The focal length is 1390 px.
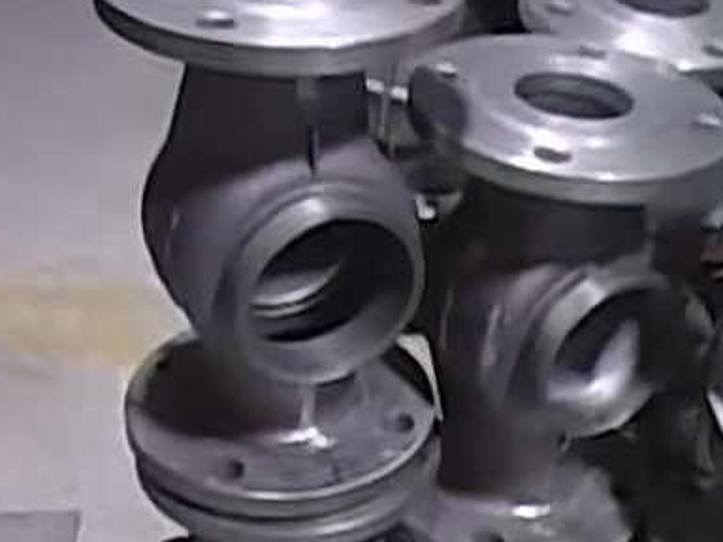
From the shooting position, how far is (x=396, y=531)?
815mm

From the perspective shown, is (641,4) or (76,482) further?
(76,482)

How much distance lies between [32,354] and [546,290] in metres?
0.681

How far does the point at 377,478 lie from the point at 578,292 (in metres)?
0.152

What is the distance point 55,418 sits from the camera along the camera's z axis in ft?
3.963

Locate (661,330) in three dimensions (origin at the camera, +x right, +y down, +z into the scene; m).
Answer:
(0.221, 0.044, 1.012)

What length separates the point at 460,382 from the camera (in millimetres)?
800

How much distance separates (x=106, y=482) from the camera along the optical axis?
1131mm

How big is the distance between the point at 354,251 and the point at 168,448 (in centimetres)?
16.0

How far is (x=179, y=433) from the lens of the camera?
808 mm

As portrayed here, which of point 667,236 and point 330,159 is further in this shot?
point 667,236

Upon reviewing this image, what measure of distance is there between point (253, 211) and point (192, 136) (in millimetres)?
68

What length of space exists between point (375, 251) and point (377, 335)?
0.154 feet

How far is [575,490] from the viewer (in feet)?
2.851

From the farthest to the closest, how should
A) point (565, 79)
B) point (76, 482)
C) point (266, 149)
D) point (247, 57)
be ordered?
point (76, 482)
point (565, 79)
point (266, 149)
point (247, 57)

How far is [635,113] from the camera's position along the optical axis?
2.399ft

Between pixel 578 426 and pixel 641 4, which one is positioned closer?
pixel 578 426

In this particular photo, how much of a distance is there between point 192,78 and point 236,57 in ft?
0.100

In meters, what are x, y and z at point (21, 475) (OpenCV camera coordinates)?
(-0.278, 0.168, 1.181)

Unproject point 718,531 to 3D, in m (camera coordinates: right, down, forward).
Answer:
(0.232, 0.170, 0.890)

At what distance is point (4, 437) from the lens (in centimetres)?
121.1

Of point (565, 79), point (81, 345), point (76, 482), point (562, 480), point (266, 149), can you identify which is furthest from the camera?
point (81, 345)

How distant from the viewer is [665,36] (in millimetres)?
911
